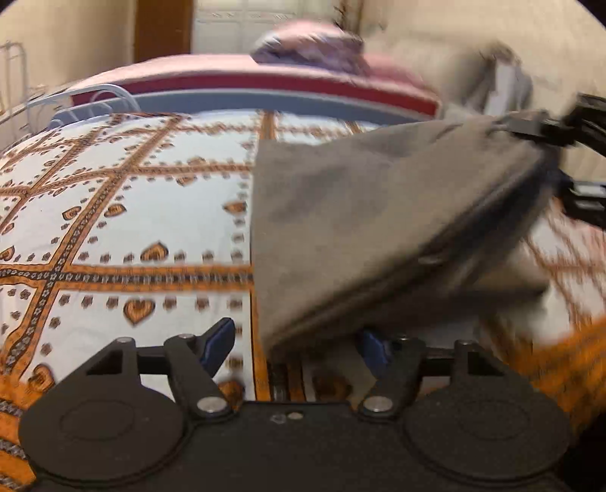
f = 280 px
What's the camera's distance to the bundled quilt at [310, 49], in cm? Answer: 104.2 cm
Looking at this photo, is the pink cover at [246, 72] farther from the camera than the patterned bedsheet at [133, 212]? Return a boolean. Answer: true
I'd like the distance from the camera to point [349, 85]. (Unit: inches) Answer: 40.0 in
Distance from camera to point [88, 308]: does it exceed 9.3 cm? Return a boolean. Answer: true
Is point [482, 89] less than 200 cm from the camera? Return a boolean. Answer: true
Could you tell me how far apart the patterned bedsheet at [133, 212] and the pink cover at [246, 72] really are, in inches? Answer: 38.0 in
